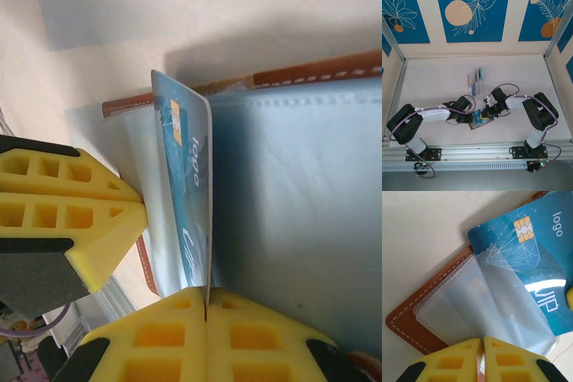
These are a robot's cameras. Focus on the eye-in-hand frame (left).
The depth at the pale blue pockets at (332,199) is 5.5 cm.
Taking depth into account, the pale blue pockets at (332,199) and the spot at pixel (157,161) are 7.3 cm apart.
The estimated distance from the spot at pixel (59,225) to the spot at pixel (35,96) is 21.1 cm.
The spot at pixel (59,225) sits 11.5 cm from the camera.
In this photo, of the spot at pixel (320,244) and the spot at pixel (23,146), the one closer to the camera is the spot at pixel (320,244).
Looking through the camera, the spot at pixel (184,199) is about 8.9 cm away.
